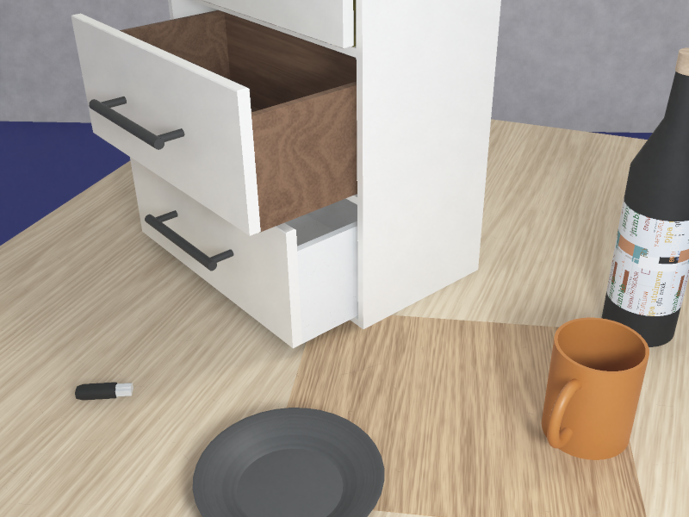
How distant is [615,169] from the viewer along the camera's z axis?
1208 millimetres

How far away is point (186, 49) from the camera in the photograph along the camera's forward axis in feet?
3.175

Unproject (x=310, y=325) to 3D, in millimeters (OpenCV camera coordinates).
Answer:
(-35, 70, 833)

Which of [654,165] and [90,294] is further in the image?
[90,294]

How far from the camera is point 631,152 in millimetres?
1261

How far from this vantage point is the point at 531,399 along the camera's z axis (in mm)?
770

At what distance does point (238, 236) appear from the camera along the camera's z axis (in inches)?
32.85

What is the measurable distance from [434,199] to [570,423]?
285 millimetres

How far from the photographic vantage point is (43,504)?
26.35 inches

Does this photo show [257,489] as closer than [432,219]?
Yes

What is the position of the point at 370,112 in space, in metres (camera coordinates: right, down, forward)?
(0.025, -0.136, 0.747)

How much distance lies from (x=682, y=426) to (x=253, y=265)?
442 mm

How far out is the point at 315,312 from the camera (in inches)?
32.69

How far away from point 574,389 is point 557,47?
8.841 ft

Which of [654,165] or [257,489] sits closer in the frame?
[257,489]

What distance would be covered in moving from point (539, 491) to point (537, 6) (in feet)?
8.810

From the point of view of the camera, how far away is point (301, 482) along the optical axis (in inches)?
26.74

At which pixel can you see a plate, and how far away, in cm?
(289, 468), 69.3 cm
